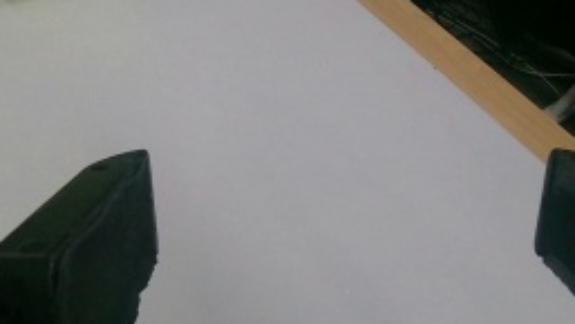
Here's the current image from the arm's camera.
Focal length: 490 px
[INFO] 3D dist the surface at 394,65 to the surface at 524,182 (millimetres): 135
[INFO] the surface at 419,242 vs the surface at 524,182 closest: surface at 419,242
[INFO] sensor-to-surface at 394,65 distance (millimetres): 397
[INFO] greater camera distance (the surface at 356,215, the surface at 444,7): surface at 444,7
